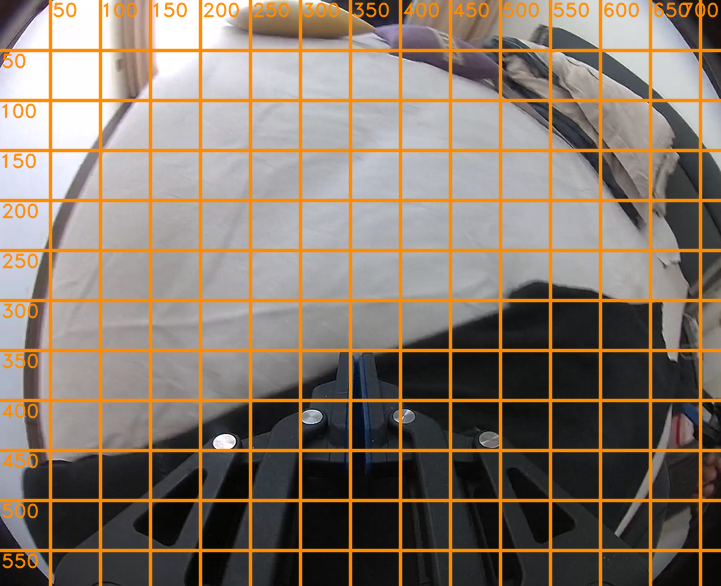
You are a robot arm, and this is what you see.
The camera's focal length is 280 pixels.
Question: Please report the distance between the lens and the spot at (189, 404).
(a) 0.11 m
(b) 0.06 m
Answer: a

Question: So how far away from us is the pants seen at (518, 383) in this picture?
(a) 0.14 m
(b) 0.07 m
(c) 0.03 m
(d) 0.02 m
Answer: a

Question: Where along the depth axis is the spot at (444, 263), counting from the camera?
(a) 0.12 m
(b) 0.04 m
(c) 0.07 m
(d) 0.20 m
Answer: d

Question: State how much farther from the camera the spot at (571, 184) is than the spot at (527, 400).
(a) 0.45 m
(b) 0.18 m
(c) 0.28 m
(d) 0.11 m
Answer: c

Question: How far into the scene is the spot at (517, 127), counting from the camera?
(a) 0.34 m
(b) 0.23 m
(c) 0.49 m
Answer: c

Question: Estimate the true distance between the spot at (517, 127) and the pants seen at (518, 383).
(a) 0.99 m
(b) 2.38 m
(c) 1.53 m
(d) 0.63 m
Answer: d

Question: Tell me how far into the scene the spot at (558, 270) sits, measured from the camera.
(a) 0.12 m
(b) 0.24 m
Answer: b

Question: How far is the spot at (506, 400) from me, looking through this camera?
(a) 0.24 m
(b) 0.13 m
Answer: b

